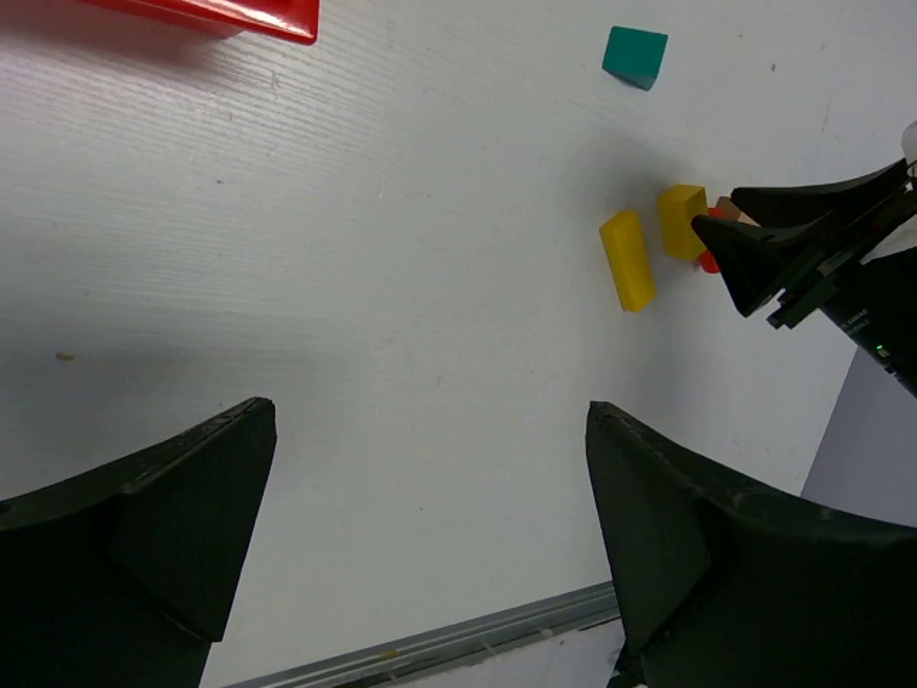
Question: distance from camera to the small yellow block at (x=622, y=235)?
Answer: 15.5 in.

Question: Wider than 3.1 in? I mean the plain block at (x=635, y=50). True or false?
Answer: False.

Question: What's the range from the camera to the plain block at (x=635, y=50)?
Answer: 13.7 in.

